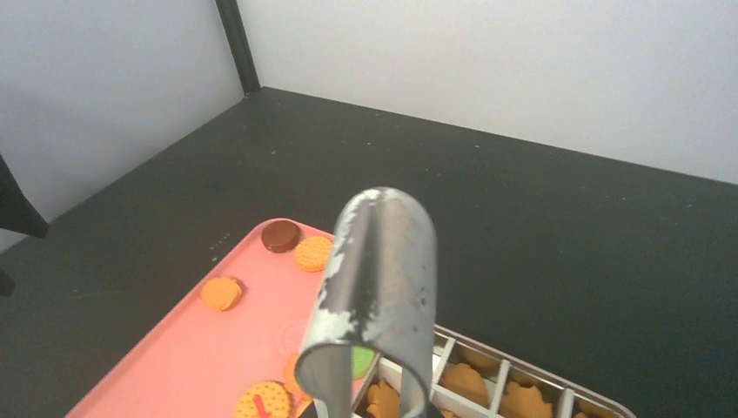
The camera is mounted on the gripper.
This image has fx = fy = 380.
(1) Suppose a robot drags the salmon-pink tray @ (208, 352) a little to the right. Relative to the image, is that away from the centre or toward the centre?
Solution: toward the centre
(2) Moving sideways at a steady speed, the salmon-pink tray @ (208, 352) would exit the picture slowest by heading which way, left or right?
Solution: right
